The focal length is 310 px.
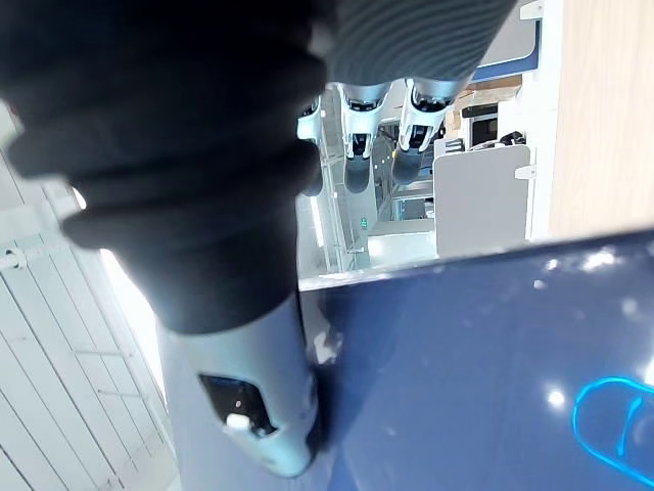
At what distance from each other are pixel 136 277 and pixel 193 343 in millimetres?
19

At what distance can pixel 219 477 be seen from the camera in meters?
0.11

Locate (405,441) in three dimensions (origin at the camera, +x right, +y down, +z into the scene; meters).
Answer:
(0.027, 0.057, 0.097)

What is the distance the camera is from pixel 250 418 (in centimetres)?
8.1

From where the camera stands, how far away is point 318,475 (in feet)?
0.32

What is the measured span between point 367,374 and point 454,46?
0.310ft

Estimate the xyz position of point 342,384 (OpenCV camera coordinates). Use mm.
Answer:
(8, 41, 101)

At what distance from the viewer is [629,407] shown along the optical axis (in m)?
0.08

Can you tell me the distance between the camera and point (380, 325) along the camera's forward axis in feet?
0.30

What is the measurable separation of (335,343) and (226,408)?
0.119 feet

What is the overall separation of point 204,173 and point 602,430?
0.376 feet

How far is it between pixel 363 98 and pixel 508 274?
0.10 meters

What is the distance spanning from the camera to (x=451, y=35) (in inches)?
2.93

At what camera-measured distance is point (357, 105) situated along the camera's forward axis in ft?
0.50

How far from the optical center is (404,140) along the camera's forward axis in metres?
0.17

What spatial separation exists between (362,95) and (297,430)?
0.438 feet

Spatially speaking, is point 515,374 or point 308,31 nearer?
point 308,31

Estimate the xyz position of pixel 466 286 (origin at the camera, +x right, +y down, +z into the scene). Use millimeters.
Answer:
(42, 8, 88)

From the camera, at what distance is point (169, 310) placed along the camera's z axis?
0.219ft

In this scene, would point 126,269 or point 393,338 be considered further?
point 393,338
